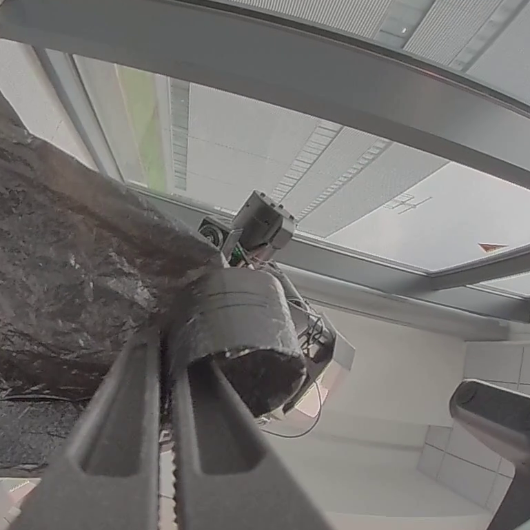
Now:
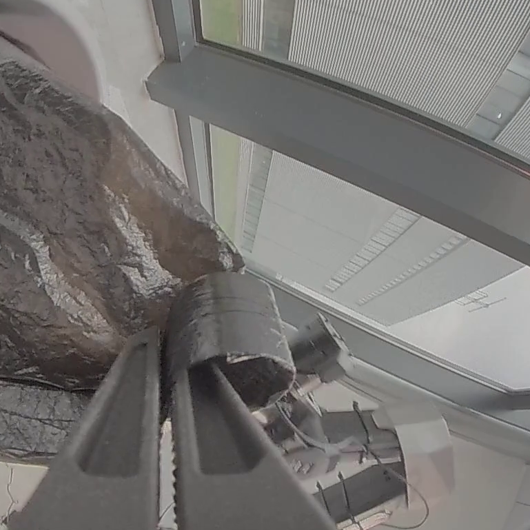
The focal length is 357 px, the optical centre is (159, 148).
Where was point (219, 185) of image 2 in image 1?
[108, 119]
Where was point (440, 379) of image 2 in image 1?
[361, 270]
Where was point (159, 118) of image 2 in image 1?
[18, 56]
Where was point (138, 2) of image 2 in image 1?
out of view
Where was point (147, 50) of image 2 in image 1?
out of view
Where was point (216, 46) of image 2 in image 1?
out of view
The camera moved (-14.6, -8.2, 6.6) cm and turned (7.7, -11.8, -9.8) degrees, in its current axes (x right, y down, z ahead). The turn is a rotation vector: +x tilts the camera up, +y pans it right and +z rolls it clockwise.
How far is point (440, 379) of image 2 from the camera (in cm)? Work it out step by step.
Same point in image 1: (361, 270)
Lens distortion: too large to triangulate
Estimated depth ≈ 134.2 cm
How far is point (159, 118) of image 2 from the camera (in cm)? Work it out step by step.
Same point in image 1: (18, 56)
Lens distortion: too large to triangulate
Estimated depth ≈ 88.7 cm
